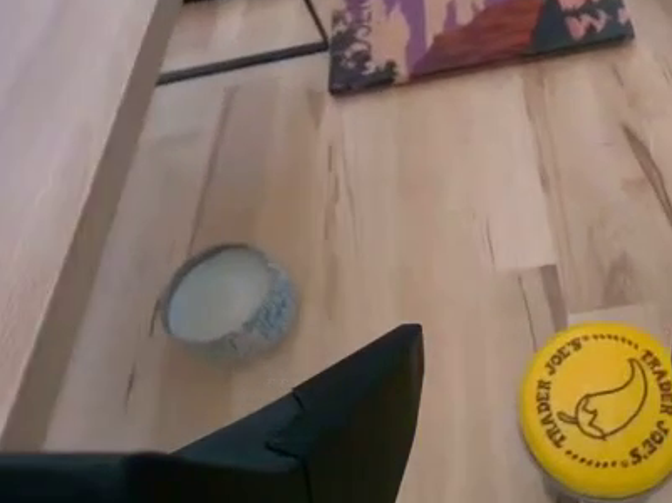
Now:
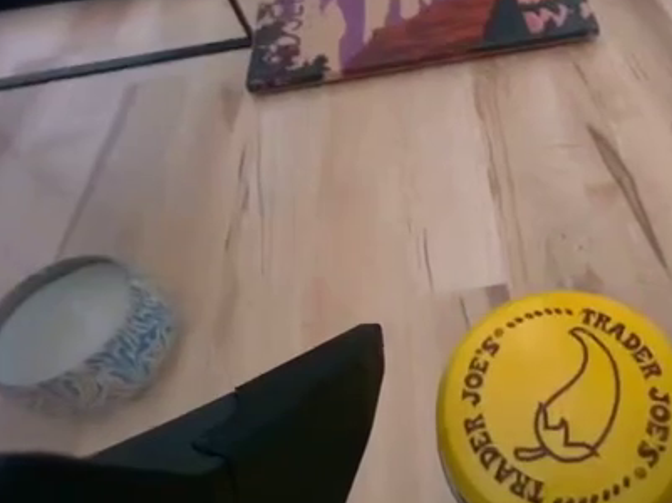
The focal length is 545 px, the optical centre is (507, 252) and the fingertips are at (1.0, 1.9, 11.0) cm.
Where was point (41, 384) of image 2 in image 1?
[212, 341]
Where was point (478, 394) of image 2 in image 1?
[554, 368]
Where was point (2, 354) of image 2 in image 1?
[177, 315]
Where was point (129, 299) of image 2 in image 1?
[268, 277]
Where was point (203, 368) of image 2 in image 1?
[319, 332]
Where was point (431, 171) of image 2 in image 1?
[490, 167]
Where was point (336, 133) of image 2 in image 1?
[407, 132]
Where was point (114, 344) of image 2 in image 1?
[261, 311]
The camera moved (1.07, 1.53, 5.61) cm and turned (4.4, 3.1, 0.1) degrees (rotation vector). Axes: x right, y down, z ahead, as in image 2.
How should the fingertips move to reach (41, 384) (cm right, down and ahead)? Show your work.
Match in image 1: (212, 341)
Lens distortion: small
Without the rotation = (212, 341) rotated by (-4.4, -3.1, -0.1) degrees = (168, 389)
Shift in x = 168 - 41 = 127 px
Pixels from centre = 168 - 507 = -339 px
Depth = (focal length * move right - pixels from centre * move ahead) / shift = (545 * 1.07 - (-339) * 5.61) / 127 = (583.15 - (-1901.79)) / 127 = 2484.94 / 127 = 19.6 cm
Right of the camera: about -17.0 cm
Down from the camera: about 4.8 cm
Offset = (right, down, depth) - fingertips = (-17.0, 4.8, 19.6) - (1.0, 1.9, 11.0) = (-18.0, 2.9, 8.6) cm
Between the fingers? no
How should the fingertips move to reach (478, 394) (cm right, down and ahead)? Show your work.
Match in image 1: (554, 368)
Lens distortion: small
Without the rotation = (554, 368) rotated by (-4.4, -3.1, -0.1) degrees = (525, 412)
Shift in x = 525 - 478 = 47 px
Pixels from centre = 525 - 507 = 18 px
Depth = (focal length * move right - pixels from centre * move ahead) / shift = (545 * 1.07 - 18 * 5.61) / 47 = (583.15 - 100.98) / 47 = 482.17 / 47 = 10.3 cm
Right of the camera = (x - centre x) * depth / focal length = (478 - 507) * 10.3 / 545 = -0.5 cm
Down from the camera = (y - centre y) * depth / focal length = (394 - 252) * 10.3 / 545 = 2.7 cm
Offset = (right, down, depth) - fingertips = (-0.5, 2.7, 10.3) - (1.0, 1.9, 11.0) = (-1.5, 0.8, -0.7) cm
Between the fingers? yes
